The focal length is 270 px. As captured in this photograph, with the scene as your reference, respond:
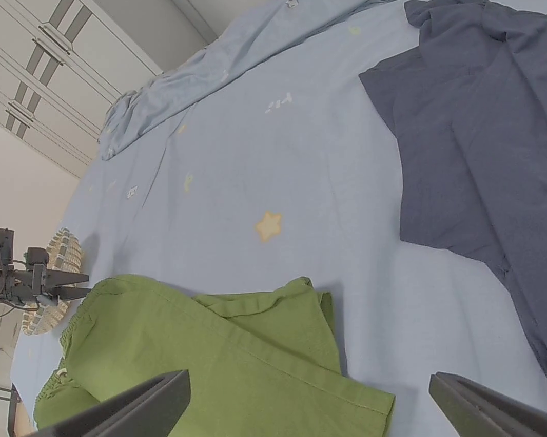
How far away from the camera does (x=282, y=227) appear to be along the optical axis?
27.5 cm

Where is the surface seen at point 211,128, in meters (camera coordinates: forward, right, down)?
(0.519, -0.125, -0.179)

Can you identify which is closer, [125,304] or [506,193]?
[506,193]

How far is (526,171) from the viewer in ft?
0.49

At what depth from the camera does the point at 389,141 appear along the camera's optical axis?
0.842ft

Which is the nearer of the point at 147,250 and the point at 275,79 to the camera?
the point at 147,250

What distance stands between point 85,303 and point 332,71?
1.864 ft

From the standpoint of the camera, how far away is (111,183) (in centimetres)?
76.3

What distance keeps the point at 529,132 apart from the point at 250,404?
324 mm

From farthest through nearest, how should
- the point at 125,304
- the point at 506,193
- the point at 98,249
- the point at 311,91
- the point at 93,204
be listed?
the point at 93,204 → the point at 98,249 → the point at 311,91 → the point at 125,304 → the point at 506,193

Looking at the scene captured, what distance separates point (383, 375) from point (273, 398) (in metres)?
0.08

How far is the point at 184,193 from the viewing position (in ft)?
1.43

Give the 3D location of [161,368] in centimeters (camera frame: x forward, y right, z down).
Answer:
(22.3, -11.1, 14.0)

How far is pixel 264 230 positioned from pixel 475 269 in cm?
20.4

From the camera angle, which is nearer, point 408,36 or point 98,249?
point 408,36

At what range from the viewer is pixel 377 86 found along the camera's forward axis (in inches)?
12.07

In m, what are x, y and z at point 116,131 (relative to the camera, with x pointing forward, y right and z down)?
(0.954, -0.613, -0.343)

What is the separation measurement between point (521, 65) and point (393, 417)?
1.209 feet

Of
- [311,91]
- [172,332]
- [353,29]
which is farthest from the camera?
[353,29]

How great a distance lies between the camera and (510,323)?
0.12m

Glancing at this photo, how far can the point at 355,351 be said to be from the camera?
170 mm

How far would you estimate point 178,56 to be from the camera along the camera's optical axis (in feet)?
4.28

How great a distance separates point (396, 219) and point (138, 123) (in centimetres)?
90.4
